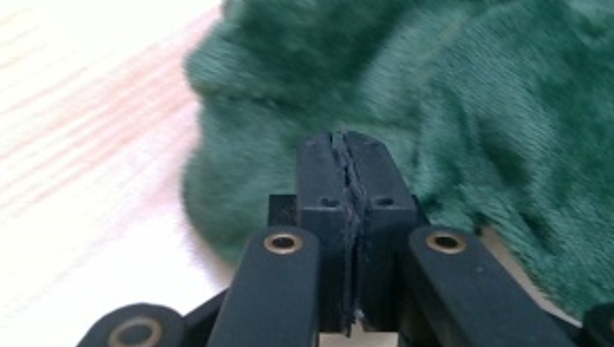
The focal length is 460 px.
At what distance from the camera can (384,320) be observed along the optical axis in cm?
8.2

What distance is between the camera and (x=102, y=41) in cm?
18.0

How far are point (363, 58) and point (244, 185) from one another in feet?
0.179

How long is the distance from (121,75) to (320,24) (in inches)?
3.45

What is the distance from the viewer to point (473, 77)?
136mm

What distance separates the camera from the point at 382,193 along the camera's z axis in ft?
0.262

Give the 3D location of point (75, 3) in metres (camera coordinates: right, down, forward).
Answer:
(-0.098, -0.072, 0.185)

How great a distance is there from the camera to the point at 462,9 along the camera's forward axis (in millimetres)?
141

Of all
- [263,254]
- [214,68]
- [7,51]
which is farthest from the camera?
[7,51]

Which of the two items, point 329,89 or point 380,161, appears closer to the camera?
point 380,161

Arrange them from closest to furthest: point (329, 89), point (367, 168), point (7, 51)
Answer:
1. point (367, 168)
2. point (329, 89)
3. point (7, 51)

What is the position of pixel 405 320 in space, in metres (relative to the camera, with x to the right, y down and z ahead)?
(0.016, 0.024, 0.078)

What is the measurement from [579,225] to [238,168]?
0.087 metres

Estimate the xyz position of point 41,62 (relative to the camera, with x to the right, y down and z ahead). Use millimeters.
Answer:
(-103, -43, 171)

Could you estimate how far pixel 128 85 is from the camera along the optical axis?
0.173 m

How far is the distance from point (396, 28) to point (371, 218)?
0.082m

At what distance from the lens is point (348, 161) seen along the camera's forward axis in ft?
0.314

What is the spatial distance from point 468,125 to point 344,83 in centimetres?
3.9

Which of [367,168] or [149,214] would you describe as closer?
[367,168]

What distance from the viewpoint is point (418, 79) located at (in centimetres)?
13.3

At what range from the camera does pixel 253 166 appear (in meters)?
0.115

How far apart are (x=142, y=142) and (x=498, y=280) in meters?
0.134

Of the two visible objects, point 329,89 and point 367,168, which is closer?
point 367,168
